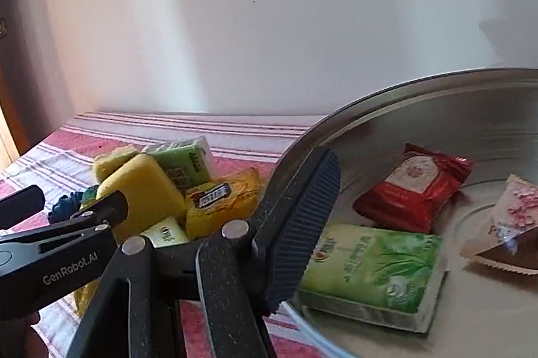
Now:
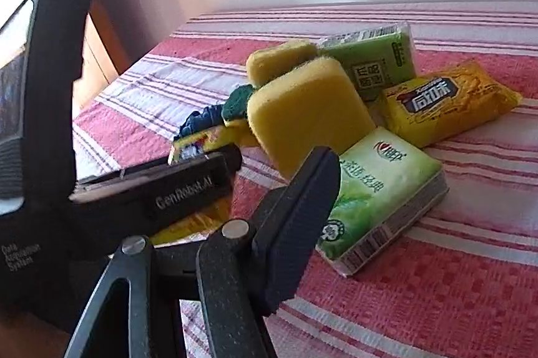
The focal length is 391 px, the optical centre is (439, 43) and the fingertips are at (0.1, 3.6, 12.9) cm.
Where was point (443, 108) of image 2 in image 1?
[217, 207]
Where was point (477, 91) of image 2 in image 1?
[243, 195]
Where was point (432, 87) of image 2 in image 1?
[215, 190]
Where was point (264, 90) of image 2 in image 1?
[105, 182]
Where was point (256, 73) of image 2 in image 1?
[98, 169]
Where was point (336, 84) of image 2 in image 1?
[151, 182]
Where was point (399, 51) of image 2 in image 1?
[194, 160]
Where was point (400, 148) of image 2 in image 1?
[174, 233]
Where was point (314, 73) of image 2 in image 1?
[136, 172]
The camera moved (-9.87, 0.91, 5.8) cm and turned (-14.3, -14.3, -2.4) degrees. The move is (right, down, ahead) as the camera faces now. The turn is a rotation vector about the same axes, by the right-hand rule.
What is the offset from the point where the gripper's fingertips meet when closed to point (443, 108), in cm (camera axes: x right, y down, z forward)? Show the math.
Match in image 1: (217, 207)
Lens distortion: too large to triangulate
Depth ~ 21.8 cm
Right of the camera = (x - centre x) * depth / focal length = (443 - 439) * 21.8 / 391 = 0.2 cm
Down from the camera = (y - centre y) * depth / focal length = (108 - 43) * 21.8 / 391 = 3.6 cm
Offset = (right, down, depth) - fingertips = (0.2, 3.6, 21.8) - (0.1, 3.6, 12.9) = (0.1, 0.0, 8.9) cm
Would closing now pinch that exact spot? no
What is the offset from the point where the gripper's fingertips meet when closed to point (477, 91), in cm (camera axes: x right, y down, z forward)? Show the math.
Match in image 1: (243, 195)
Lens distortion: too large to triangulate
Depth ~ 22.5 cm
Right of the camera = (x - centre x) * depth / focal length = (477 - 439) * 22.5 / 391 = 2.2 cm
Down from the camera = (y - centre y) * depth / focal length = (91 - 43) * 22.5 / 391 = 2.8 cm
Offset = (right, down, depth) - fingertips = (2.2, 2.8, 22.5) - (0.1, 3.6, 12.9) = (2.1, -0.8, 9.6) cm
Would closing now pinch that exact spot? no
